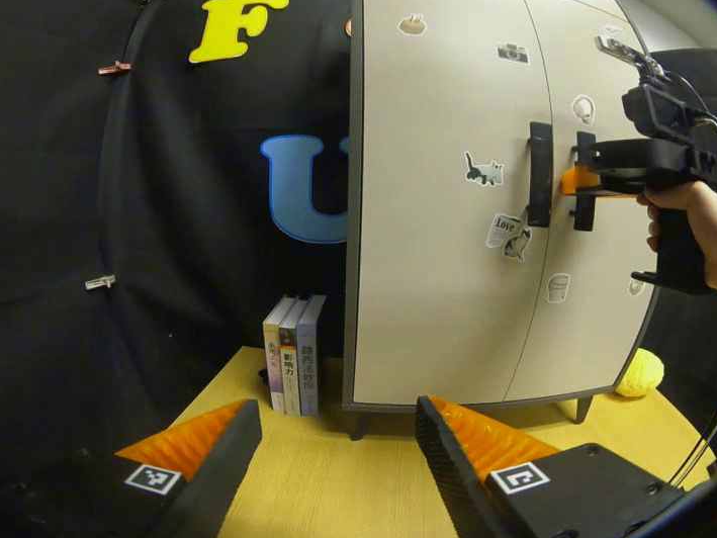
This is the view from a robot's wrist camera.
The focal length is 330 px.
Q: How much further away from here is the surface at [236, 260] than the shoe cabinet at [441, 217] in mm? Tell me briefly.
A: by 436 mm
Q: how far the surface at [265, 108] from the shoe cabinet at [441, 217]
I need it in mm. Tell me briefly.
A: Straight line: 600 mm.
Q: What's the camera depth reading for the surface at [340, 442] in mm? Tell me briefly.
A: Around 554 mm.
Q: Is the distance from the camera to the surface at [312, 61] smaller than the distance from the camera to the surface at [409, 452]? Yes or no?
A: no
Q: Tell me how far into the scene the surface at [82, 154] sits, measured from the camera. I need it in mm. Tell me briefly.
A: Its depth is about 554 mm.
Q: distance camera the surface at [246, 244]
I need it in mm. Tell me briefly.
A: Roughly 814 mm from the viewpoint.
